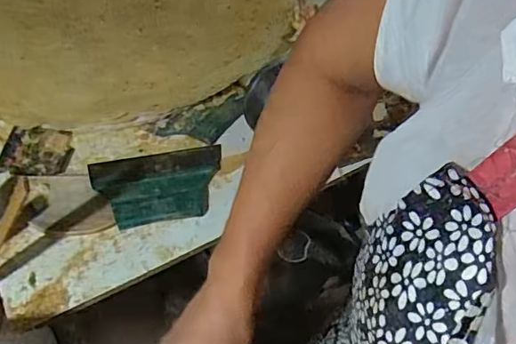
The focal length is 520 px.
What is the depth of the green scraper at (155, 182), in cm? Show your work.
Edges: (91, 186), (220, 166)
Real size ≈ 19.8 cm
Apparent size = √((220 − 91)² + (186 − 166)²) = 131 px
Distance from the camera = focal length × real size ÷ apparent size = 520 × 19.8 ÷ 131 = 78.6 cm
